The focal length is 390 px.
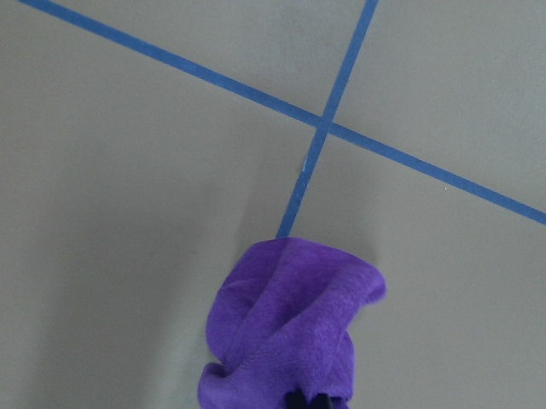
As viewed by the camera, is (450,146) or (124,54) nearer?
(124,54)

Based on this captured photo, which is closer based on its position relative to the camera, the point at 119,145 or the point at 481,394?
the point at 119,145

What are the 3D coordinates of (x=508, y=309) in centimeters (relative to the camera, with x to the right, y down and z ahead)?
(21.2, 9.6, 35.5)

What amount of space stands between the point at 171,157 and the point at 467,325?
29.4 centimetres

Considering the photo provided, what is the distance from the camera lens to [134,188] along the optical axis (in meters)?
0.314

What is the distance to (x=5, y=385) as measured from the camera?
0.297 m

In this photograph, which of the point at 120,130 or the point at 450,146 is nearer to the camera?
the point at 120,130

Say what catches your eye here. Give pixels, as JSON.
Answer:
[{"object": "towel", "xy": [290, 342]}]

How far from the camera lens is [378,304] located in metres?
0.337

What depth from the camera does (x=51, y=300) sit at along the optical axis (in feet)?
0.994

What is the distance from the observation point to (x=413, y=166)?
345 millimetres

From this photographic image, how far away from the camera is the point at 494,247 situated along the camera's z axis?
354 millimetres

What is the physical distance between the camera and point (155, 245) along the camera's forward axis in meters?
0.315

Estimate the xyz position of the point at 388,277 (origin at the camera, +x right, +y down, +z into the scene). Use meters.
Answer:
(0.098, 0.064, 0.339)

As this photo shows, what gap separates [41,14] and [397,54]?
0.293 meters

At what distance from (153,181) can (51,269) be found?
102mm

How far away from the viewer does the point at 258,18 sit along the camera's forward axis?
33.0 cm

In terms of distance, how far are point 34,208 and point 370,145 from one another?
0.276 m
